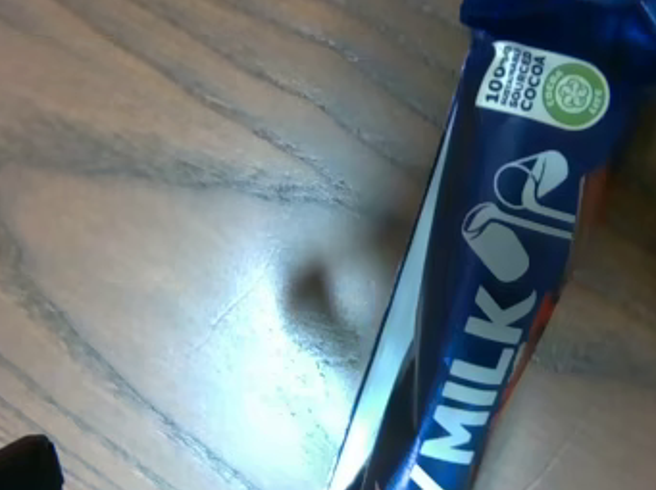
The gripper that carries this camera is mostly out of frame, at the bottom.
How far sideways must you move the gripper to be aligned with the long dark-blue milk-chocolate packet at [587, 25]?
=> Right: 35 mm.
Please tell me how far I should go up or down in the tool frame to center on the long dark-blue milk-chocolate packet at [587, 25].
=> Up: 64 mm.
Still short of the long dark-blue milk-chocolate packet at [587, 25] after the jaws advance 60 mm straight ahead?
=> No.
